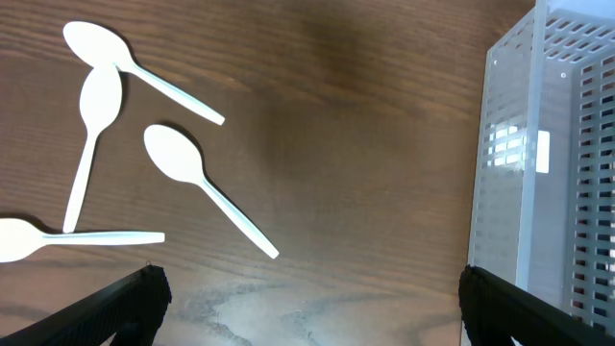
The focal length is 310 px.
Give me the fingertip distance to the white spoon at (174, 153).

245 mm

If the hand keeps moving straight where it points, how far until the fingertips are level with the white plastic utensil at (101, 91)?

227 mm

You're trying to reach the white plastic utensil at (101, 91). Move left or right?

left

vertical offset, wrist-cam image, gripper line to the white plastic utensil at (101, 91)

up: 13 mm

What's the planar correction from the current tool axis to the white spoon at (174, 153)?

left: 129 mm; down: 41 mm

